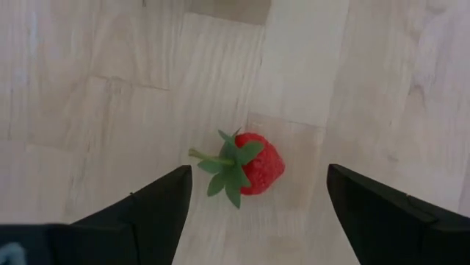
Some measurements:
The stem @ (x=194, y=153) or the small red strawberry @ (x=247, y=166) — which is the hand nearer to? Reply in plain English. -> Of the stem @ (x=194, y=153) and the small red strawberry @ (x=247, y=166), the one the claw is nearest to is the small red strawberry.
